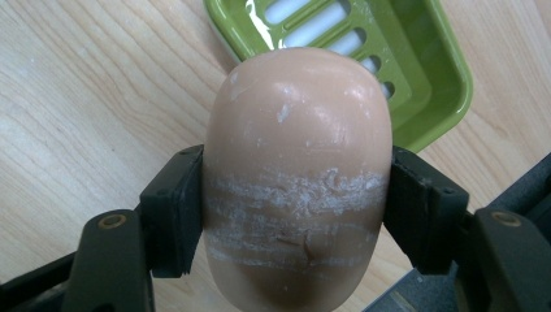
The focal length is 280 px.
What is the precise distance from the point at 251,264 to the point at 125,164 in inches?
4.54

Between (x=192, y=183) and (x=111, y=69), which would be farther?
(x=111, y=69)

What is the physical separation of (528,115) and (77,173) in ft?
0.927

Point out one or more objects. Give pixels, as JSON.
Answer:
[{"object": "green slatted soap dish", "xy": [364, 59]}]

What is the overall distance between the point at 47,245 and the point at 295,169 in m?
0.175

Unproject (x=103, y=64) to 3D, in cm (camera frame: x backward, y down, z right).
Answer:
(-14.7, -4.8, -9.0)

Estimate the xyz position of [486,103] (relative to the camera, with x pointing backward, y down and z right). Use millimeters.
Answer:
(-180, -34, 136)

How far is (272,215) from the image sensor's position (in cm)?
7.3

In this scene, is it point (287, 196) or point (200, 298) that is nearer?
point (287, 196)

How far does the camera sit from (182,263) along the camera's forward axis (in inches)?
2.79

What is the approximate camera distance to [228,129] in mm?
73

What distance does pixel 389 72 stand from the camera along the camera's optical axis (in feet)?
0.504

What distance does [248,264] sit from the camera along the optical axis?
0.080 metres

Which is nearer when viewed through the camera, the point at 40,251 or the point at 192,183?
the point at 192,183

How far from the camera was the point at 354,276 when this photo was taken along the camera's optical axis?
0.082 m

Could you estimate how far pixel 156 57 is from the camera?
5.89 inches

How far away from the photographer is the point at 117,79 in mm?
150

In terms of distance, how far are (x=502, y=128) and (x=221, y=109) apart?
197 mm
